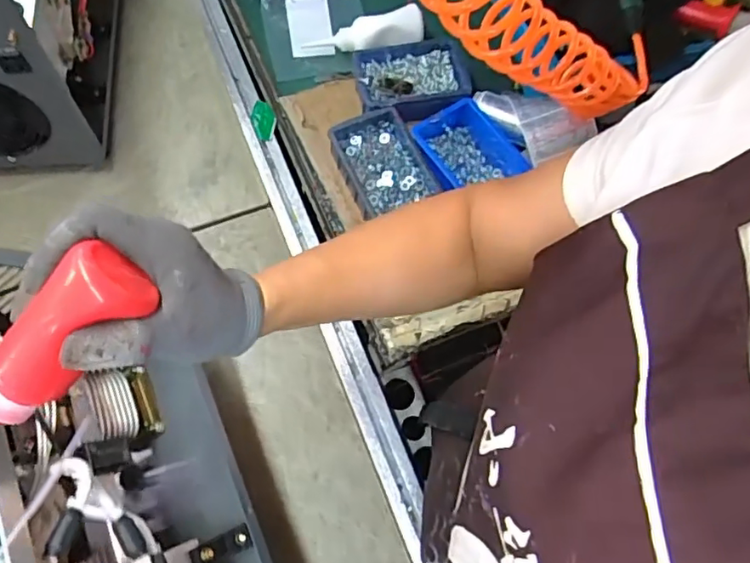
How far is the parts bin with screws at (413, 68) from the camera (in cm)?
73.9
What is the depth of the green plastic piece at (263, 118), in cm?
77.3
